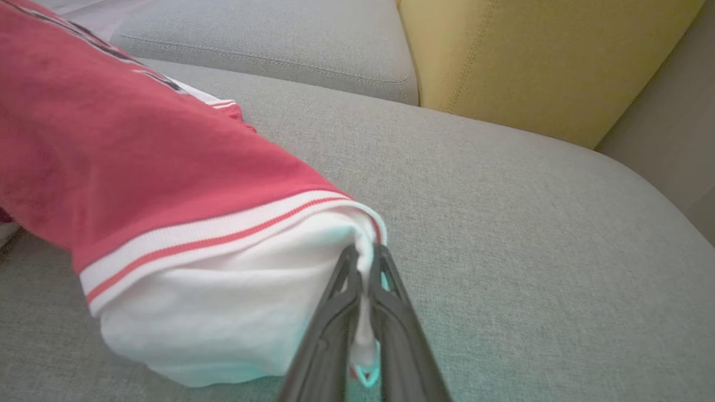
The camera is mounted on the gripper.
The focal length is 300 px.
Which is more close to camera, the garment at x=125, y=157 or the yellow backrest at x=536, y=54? The garment
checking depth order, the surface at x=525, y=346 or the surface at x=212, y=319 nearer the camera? The surface at x=212, y=319
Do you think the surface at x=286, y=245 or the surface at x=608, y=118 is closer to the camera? The surface at x=286, y=245
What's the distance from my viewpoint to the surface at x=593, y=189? Roughly 294 millimetres
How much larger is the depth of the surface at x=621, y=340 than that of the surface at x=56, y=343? Roughly 45 millimetres
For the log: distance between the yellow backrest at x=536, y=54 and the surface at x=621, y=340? Roughly 400 millimetres
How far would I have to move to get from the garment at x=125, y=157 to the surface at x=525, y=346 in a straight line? Roughly 208 millimetres
